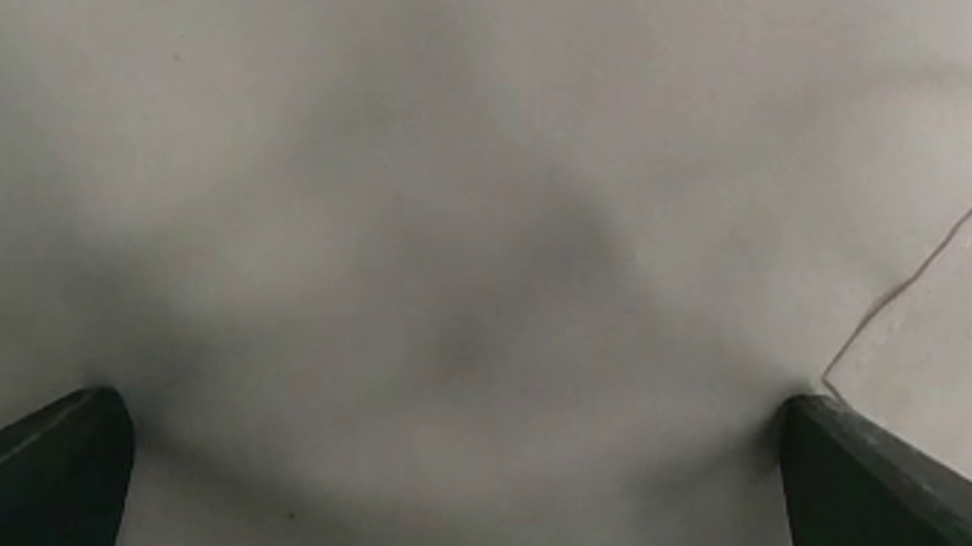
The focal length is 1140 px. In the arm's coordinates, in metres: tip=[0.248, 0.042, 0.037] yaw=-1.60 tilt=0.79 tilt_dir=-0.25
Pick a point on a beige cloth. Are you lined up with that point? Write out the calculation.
Beige cloth: at (468, 13)
Where the gripper would land if lowered vertically: (452, 420)
Offset right in the picture ≈ 0.001 m
Offset up in the picture ≈ 0.052 m
Picture right, in the arm's axes = (cos(yaw), sin(yaw)) = (cos(-1.60), sin(-1.60)) = (-0.029, -1.000)
Picture up, in the arm's axes = (-sin(yaw), cos(yaw)) = (1.000, -0.029)
Move = offset right × picture right + offset up × picture up = 0.001 × (-0.029, -1.000) + 0.052 × (1.000, -0.029) = (0.052, -0.003) m
Goal = tip + move = (0.248, 0.042) + (0.052, -0.003) = (0.300, 0.039) m
Length of the move = √(0.052² + (-0.003)²) = 0.052 m
Lined up (within 0.02 m)? 0.052 ≥ 0.02, so no
